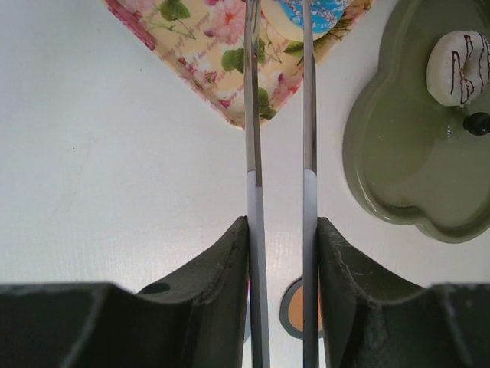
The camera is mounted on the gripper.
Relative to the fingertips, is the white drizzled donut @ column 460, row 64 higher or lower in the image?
higher
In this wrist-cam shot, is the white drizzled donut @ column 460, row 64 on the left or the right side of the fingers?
right
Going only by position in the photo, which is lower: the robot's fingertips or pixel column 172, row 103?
the robot's fingertips
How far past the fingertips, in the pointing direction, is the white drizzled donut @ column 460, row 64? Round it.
0.19 meters
